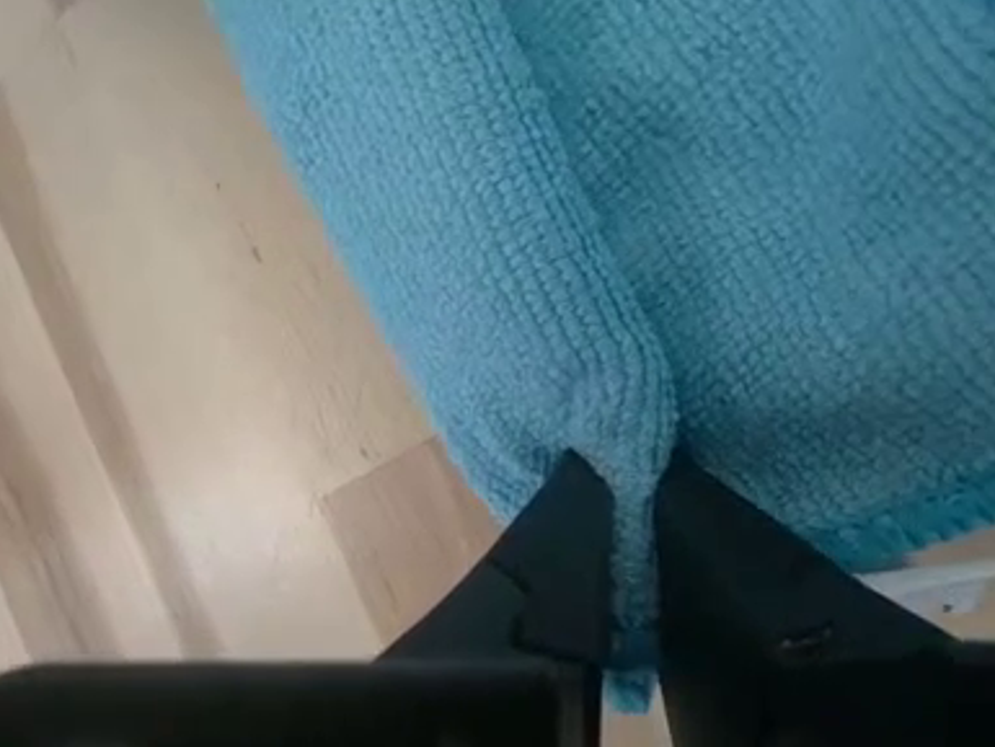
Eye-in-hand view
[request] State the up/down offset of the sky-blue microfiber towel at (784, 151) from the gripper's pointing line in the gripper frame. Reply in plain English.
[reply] Around 4.3 centimetres up, I think.
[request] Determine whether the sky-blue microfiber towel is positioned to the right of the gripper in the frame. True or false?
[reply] True
